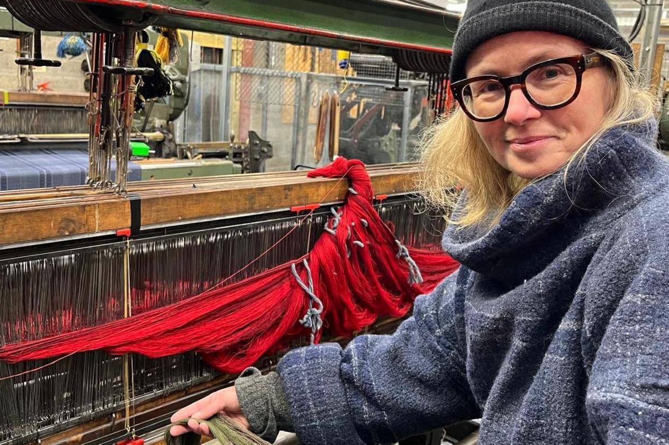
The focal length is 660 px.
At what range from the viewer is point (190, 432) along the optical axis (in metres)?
1.34

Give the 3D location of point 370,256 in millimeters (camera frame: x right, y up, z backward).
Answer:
(123, -116, -2238)

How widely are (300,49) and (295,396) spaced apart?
7653mm

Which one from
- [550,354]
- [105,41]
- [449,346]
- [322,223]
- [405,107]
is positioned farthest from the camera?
[405,107]

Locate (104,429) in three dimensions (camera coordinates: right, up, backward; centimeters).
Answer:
(-59, -53, -172)

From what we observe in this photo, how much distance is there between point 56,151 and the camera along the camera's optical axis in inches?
154

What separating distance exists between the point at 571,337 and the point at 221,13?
1.22 metres

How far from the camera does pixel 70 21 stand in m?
1.57

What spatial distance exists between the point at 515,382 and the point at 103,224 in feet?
3.39

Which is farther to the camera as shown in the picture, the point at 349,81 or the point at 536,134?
the point at 349,81

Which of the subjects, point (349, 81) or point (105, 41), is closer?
point (105, 41)

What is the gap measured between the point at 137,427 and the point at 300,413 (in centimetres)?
64

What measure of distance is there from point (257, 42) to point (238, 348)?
7.95m

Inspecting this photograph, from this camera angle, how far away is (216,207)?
5.92ft

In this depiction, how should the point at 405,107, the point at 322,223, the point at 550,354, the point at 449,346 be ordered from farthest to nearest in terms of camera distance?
the point at 405,107 > the point at 322,223 > the point at 449,346 > the point at 550,354

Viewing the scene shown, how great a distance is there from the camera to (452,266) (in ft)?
8.87

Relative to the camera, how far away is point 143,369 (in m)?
1.79

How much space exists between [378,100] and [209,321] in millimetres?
5581

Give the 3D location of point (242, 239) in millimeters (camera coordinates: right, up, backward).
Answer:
(-267, -48, -1936)

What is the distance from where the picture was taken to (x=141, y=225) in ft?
5.45

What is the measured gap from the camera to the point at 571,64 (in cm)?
96

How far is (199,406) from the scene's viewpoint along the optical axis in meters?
1.35
